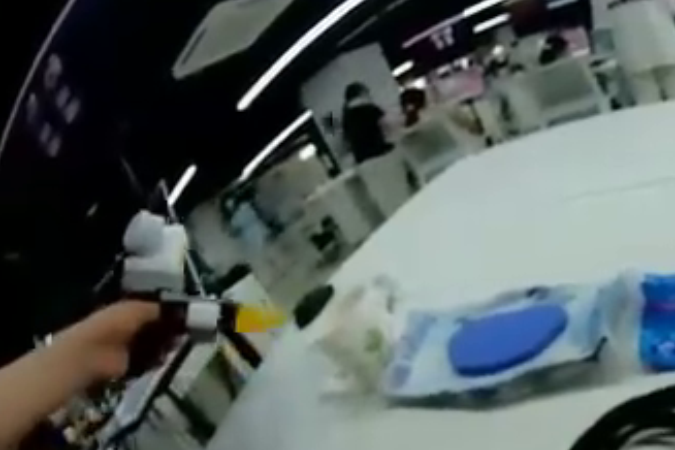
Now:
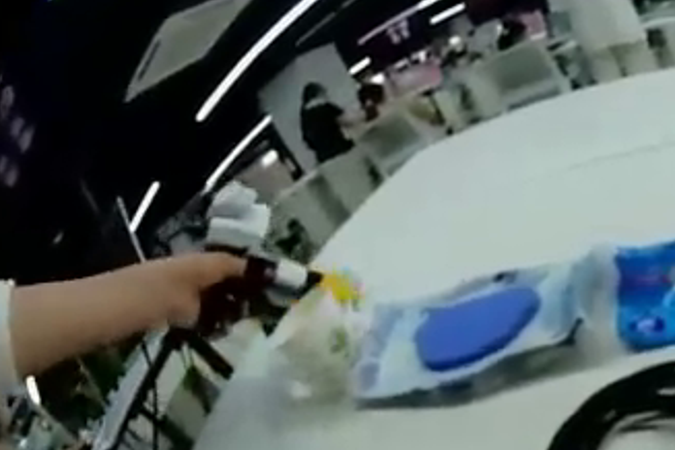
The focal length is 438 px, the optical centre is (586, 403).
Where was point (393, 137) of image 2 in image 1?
[432, 143]
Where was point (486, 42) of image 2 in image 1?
[528, 54]
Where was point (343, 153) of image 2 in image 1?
[382, 155]
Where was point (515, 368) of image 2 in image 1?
[541, 379]
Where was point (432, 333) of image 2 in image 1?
[464, 341]
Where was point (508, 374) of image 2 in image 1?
[535, 385]
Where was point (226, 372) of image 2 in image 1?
[254, 361]
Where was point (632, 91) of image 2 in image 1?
[669, 117]
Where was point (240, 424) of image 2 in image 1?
[265, 413]
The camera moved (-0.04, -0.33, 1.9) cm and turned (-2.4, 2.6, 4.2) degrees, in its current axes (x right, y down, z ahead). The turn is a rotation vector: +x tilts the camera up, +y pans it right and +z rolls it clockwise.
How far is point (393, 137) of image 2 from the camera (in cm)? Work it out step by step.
Same point in image 1: (432, 143)
Lens distortion: too large to triangulate
Depth by eye: about 221.1 cm
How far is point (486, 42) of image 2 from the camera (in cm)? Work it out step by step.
Same point in image 1: (528, 54)
Lens distortion: too large to triangulate
Depth by eye: about 230.8 cm
